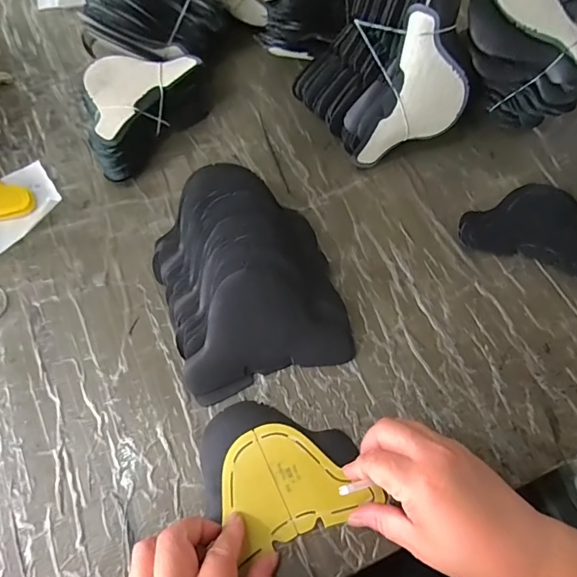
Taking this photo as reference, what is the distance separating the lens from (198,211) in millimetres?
392

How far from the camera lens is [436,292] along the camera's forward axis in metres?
0.413

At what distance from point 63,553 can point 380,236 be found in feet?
1.213

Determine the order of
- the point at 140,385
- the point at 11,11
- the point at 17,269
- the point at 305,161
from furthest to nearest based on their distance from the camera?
the point at 11,11, the point at 305,161, the point at 17,269, the point at 140,385

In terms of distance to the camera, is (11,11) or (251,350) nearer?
(251,350)

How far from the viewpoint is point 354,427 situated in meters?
0.356

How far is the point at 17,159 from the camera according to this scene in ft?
1.550

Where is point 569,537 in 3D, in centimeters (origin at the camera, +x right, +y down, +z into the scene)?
(17.1, 15.2, 27.0)

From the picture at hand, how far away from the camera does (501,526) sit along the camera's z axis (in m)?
0.261

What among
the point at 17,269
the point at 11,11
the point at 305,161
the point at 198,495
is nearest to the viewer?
the point at 198,495

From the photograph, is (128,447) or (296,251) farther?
(296,251)

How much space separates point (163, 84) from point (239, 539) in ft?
1.373

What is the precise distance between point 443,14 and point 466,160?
0.438ft

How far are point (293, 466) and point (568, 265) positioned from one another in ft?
1.008

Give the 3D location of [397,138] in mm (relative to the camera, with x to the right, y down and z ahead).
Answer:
(106, -145, 457)

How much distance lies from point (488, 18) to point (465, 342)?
288 millimetres

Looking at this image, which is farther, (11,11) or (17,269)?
(11,11)

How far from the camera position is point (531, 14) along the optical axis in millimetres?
425

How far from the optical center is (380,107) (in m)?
0.440

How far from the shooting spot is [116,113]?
440 mm

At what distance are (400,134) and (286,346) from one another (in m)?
0.238

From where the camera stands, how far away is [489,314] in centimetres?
40.5

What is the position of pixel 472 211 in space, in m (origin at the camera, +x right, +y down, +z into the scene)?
(0.178, -0.074, 0.451)
